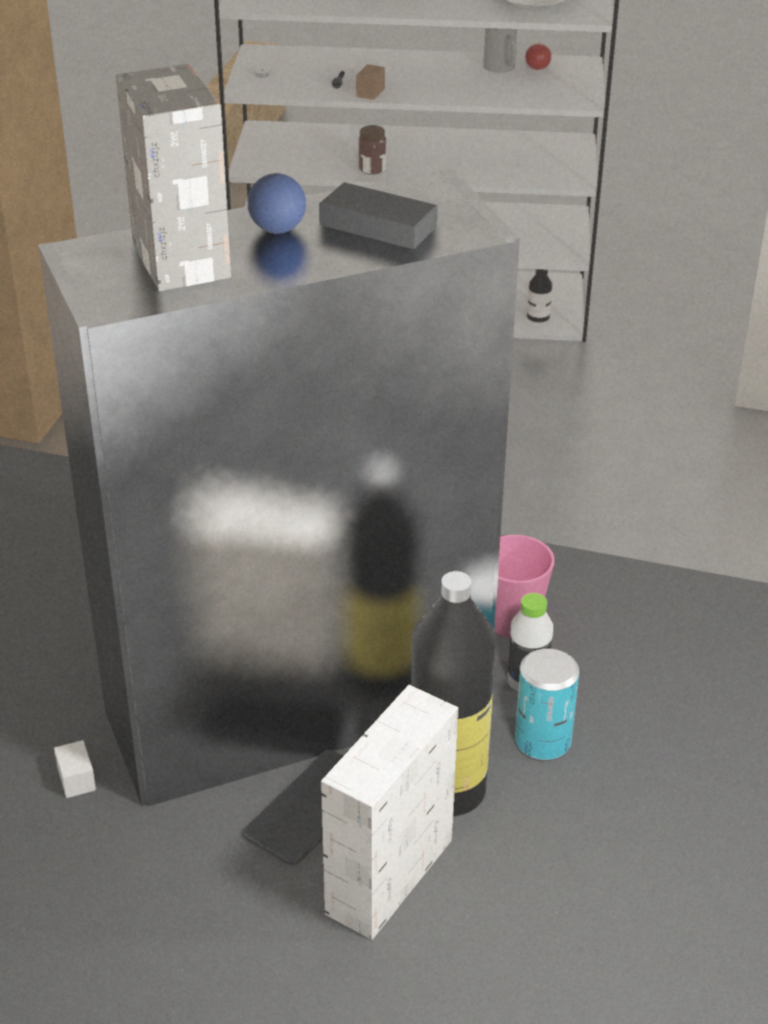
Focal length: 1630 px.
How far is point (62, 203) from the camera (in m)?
3.43
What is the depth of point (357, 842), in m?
1.61
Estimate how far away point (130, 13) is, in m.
5.44
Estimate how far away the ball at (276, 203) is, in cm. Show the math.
Physical size ≈ 5.5 cm
Edges: (276, 173), (276, 232)
Apparent size = 232 - 173 = 59 px
Distance from the camera = focal length × physical size / apparent size = 1630 × 5.5 / 59 = 151.9 cm
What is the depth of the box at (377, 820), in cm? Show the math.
Physical size ≈ 22.0 cm
Edges: (324, 888), (456, 723)
Apparent size = √((456 - 324)² + (888 - 723)²) = 211 px
Distance from the camera = focal length × physical size / apparent size = 1630 × 22.0 / 211 = 170.0 cm
